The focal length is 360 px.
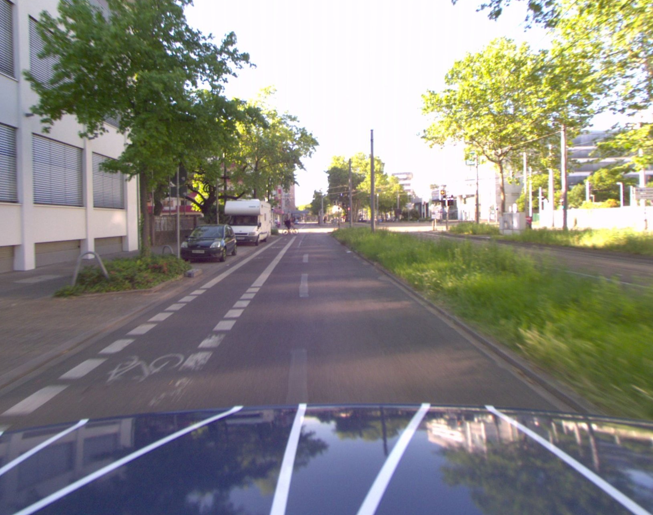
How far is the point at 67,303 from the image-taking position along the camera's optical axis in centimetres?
716

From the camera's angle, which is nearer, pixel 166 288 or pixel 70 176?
pixel 166 288

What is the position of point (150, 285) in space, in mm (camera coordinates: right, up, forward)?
(-4122, -640, 8308)

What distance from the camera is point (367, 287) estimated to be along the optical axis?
881cm

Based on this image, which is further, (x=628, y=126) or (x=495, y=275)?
(x=628, y=126)

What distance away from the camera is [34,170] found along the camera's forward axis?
10.8 metres

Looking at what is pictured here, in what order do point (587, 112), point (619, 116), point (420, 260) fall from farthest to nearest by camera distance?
point (587, 112) > point (619, 116) > point (420, 260)

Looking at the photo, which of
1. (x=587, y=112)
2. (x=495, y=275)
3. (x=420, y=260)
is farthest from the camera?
(x=587, y=112)

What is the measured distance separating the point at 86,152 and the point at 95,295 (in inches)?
342

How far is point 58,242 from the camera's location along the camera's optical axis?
39.2ft

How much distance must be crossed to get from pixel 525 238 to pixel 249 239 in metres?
15.0

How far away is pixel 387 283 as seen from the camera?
30.3ft

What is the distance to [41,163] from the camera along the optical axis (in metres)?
11.1

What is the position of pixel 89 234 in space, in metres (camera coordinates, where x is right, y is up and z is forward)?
(-9.29, 0.89, 13.56)

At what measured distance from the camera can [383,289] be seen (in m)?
8.52

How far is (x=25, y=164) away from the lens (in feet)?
33.6

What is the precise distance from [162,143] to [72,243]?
7.13m

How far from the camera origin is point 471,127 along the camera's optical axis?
2509cm

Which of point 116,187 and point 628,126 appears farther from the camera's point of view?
point 628,126

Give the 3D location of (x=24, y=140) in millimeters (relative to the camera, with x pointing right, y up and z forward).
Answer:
(-9163, 3510, 10129)

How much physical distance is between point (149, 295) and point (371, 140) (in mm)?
15505

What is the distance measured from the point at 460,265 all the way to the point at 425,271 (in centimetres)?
81

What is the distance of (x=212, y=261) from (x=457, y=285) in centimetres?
903
